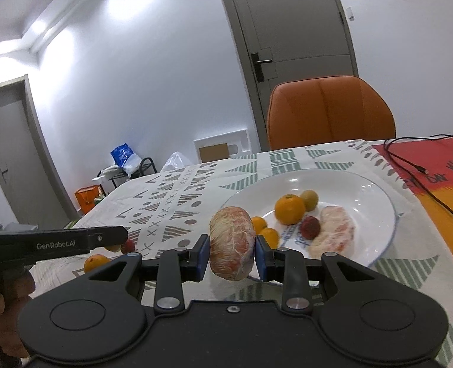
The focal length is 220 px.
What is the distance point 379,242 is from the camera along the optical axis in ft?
0.526

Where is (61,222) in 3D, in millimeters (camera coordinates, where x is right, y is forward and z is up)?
(-2124, 2213, -488)

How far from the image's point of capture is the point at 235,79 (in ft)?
5.093

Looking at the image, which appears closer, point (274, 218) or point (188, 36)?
point (274, 218)

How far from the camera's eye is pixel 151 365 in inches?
1.30

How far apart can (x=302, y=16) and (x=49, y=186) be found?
10.426 ft

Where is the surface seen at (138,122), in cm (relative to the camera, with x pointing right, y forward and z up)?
(-80.7, 185.4, 55.9)

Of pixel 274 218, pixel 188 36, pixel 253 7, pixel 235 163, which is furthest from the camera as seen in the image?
pixel 188 36

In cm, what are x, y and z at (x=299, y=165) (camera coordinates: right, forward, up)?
(13.7, 40.4, 3.5)

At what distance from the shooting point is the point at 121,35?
4.865 feet

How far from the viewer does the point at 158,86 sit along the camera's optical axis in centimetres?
167.3

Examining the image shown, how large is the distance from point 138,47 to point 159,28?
24.6 cm

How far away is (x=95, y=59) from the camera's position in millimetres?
1609

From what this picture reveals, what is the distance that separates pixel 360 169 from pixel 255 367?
1.245ft

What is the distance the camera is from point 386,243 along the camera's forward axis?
14.9 centimetres

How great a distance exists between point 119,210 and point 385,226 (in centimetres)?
48.9

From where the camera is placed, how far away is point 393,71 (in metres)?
0.824

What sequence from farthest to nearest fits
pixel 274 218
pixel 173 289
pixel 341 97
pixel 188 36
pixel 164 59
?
pixel 164 59 → pixel 188 36 → pixel 341 97 → pixel 274 218 → pixel 173 289

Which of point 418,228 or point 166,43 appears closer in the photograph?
point 418,228

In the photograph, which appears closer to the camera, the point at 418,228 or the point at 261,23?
the point at 418,228

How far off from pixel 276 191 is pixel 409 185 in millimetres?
226

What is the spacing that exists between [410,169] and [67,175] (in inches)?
121.04

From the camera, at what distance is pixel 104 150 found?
2053 millimetres
